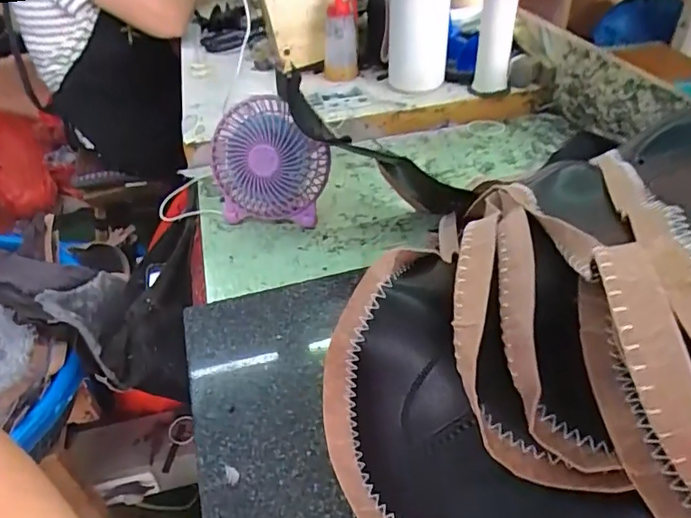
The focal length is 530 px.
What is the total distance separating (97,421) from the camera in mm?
910

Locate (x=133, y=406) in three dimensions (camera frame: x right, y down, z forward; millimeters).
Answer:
(-377, 262, 910)

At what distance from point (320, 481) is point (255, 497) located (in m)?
0.041

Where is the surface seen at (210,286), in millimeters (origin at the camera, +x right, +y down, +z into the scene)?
(-132, 27, 504)

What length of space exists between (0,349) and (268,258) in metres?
0.339

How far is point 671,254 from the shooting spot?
0.190 meters

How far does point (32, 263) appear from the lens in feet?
2.316

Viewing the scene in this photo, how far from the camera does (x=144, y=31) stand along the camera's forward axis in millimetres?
788

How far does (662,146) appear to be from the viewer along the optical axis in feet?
1.132

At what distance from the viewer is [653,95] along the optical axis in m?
0.641

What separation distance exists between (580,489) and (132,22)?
2.761ft

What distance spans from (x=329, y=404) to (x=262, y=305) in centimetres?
18.0

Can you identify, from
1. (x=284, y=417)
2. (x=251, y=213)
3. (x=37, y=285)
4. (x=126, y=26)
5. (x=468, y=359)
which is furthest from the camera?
(x=126, y=26)

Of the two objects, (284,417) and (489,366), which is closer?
(489,366)

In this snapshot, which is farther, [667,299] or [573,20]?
[573,20]

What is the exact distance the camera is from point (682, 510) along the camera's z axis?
0.195 metres

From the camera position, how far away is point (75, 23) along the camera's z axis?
80.4 cm

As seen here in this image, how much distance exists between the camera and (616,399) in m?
0.227

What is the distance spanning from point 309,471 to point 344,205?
33.3 cm

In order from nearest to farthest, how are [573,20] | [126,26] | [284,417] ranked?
1. [284,417]
2. [126,26]
3. [573,20]

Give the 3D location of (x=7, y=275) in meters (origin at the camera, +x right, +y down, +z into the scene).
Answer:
(-0.445, 0.022, 0.663)

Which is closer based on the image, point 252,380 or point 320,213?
point 252,380

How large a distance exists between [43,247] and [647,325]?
0.782 meters
